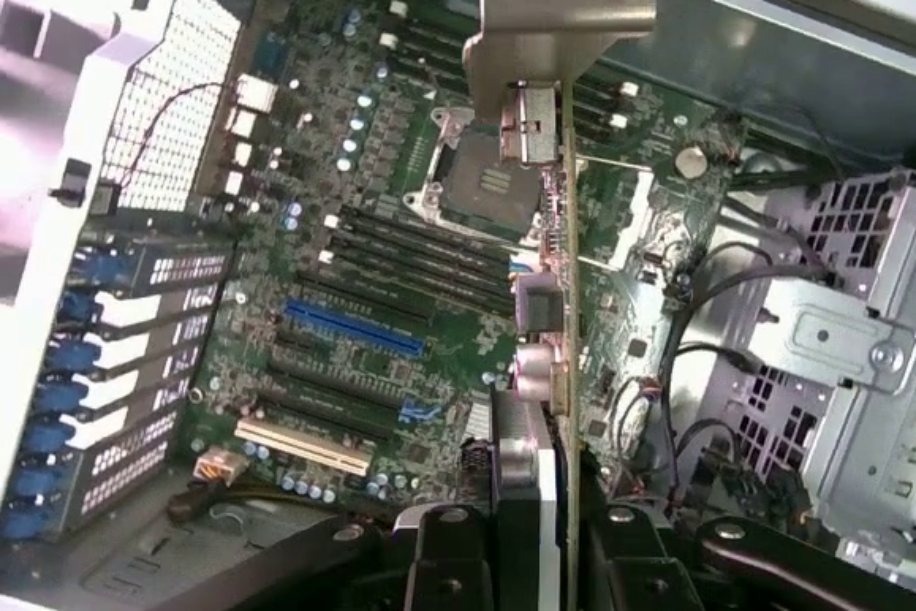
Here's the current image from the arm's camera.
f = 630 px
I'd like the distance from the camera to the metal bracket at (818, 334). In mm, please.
~323 mm.

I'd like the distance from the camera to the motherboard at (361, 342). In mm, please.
~398 mm.

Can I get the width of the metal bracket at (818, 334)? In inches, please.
~1.9 in.

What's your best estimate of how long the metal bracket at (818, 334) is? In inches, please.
~3.3 in.

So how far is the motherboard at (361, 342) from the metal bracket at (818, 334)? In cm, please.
~26.6 cm.

